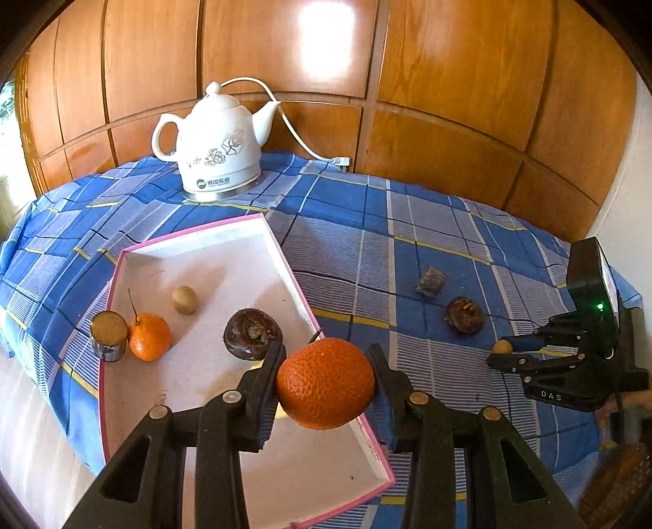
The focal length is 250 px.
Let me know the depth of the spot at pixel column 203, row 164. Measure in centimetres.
About 32.2 centimetres.
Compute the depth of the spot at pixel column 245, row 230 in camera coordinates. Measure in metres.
About 0.290 metres.
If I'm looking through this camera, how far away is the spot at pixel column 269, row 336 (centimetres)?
About 18.3 centimetres.
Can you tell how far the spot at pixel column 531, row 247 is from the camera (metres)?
About 0.379 metres.
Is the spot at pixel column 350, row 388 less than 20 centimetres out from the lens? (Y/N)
Y.
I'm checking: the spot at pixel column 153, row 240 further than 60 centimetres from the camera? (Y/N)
N.
